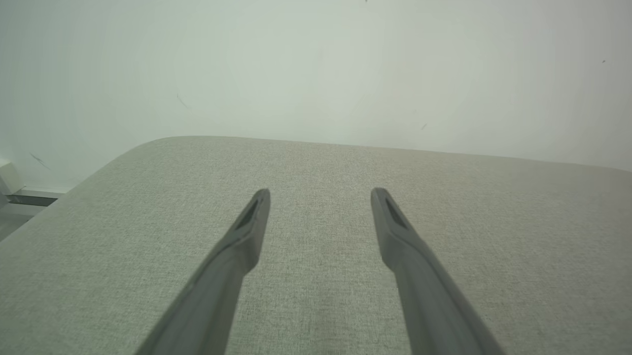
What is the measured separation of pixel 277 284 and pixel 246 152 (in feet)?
0.809

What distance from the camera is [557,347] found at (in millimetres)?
160

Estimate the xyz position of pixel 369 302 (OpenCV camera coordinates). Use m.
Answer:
(0.041, 0.097, 0.183)

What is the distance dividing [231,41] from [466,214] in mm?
539

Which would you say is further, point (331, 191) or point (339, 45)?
point (339, 45)

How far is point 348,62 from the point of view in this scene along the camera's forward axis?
53.8 centimetres

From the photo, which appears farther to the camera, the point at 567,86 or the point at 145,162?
the point at 567,86

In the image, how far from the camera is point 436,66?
0.539 meters

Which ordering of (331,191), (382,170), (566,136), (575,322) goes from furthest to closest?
(566,136) → (382,170) → (331,191) → (575,322)

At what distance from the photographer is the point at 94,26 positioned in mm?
500

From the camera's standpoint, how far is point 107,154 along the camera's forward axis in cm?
64.0

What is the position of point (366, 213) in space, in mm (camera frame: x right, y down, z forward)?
(55, 39, 264)

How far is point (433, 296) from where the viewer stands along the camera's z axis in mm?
61

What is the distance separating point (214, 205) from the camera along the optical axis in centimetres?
26.7

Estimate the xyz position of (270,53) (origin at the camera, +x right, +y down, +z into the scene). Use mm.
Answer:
(-97, -264, 530)

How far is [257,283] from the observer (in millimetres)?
192

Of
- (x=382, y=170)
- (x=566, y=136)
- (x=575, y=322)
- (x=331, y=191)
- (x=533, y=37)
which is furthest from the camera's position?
(x=566, y=136)

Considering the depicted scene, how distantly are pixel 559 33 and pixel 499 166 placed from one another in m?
0.372

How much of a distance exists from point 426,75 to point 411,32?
0.316 feet

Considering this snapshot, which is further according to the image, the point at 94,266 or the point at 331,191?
the point at 331,191

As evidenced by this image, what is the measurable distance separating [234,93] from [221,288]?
1.884ft

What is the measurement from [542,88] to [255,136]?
689mm

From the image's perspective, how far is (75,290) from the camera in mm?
182
